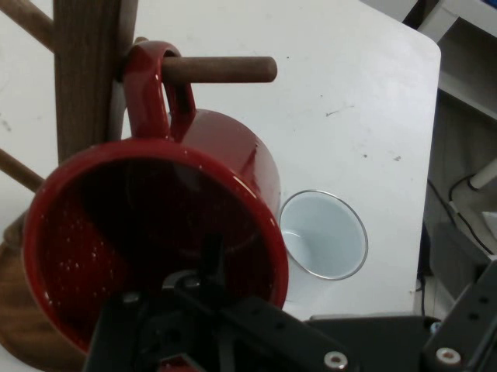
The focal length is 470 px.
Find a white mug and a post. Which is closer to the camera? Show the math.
White mug: pixel (321, 232), depth: about 46.2 cm
Post: pixel (86, 77), depth: about 17.5 cm
Depths: 17.5 < 46.2
Closer to the camera: post
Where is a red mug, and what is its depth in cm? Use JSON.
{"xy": [155, 232], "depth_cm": 24.6}
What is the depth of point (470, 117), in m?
1.575
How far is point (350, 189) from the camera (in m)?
0.548
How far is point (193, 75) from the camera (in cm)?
17.6
